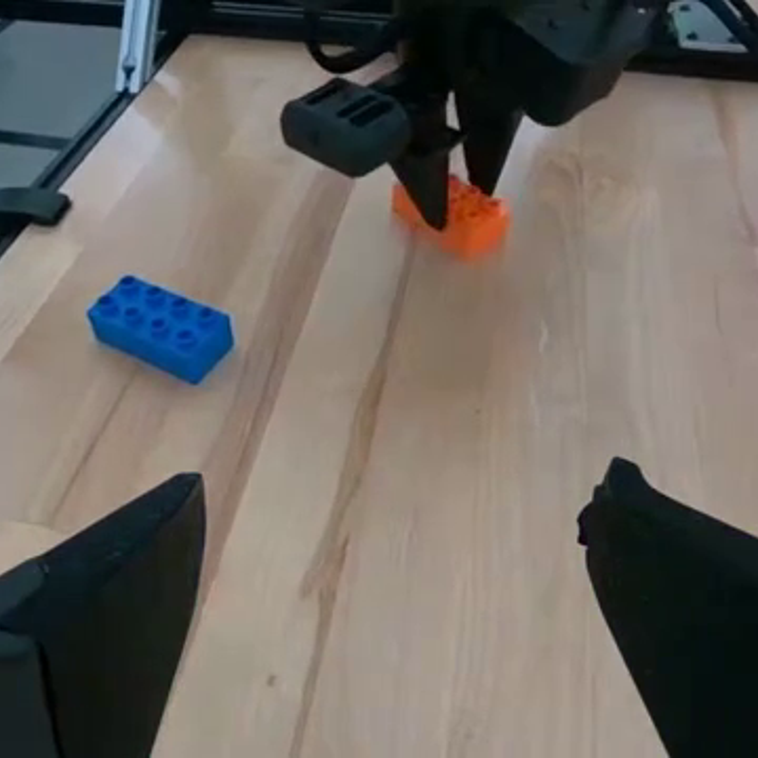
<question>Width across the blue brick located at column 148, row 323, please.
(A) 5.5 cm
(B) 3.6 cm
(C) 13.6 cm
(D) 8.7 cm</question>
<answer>(B) 3.6 cm</answer>
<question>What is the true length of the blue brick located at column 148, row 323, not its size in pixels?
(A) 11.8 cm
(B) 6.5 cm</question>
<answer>(B) 6.5 cm</answer>
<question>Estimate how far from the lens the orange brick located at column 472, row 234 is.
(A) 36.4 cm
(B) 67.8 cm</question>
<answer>(A) 36.4 cm</answer>
